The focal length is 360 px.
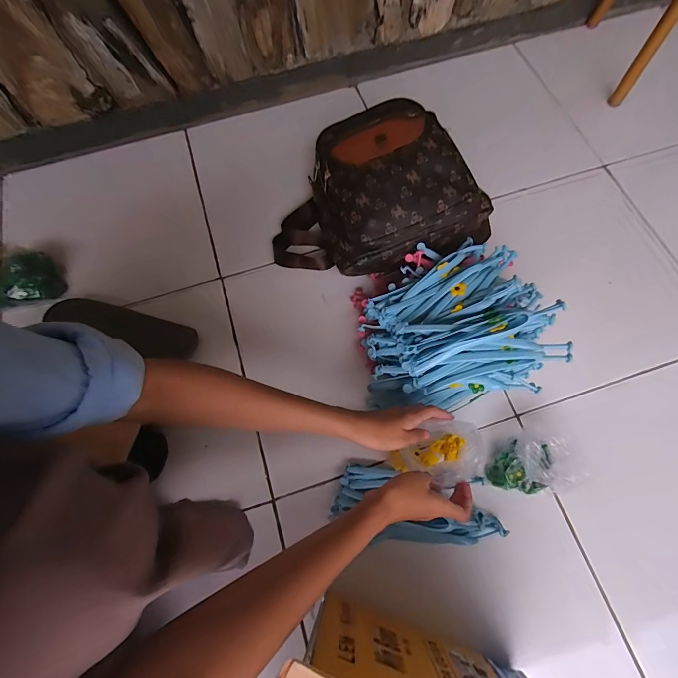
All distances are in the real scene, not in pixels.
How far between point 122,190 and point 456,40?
0.83 m

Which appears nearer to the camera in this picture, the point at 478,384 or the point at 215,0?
the point at 478,384

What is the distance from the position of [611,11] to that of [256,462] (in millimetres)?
1232

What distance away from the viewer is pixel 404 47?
0.79 meters

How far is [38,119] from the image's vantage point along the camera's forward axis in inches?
27.28

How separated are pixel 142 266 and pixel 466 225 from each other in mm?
643

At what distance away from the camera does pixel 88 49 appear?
0.63 m

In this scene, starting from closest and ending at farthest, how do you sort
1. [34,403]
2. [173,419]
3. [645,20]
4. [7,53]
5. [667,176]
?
[34,403] → [173,419] → [7,53] → [667,176] → [645,20]

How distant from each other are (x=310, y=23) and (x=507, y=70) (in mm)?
428

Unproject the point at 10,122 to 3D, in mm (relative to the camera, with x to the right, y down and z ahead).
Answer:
(-618, -407, 683)

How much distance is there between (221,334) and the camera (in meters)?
0.65

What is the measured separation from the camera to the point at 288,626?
28.8 cm

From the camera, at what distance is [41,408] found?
0.776 feet

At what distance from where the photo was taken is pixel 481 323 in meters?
0.47

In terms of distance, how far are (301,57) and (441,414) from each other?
0.77 m

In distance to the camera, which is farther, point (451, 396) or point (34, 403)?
point (451, 396)

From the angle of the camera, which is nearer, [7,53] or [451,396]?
[451,396]

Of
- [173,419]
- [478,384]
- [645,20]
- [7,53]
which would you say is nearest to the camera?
[173,419]

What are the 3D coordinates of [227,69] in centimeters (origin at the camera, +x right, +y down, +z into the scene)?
(-22.4, -54.2, 72.8)

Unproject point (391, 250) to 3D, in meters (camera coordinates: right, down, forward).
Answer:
(0.083, -0.140, 0.576)

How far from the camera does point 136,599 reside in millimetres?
209

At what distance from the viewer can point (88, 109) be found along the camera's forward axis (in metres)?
0.70

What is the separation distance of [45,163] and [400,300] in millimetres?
798
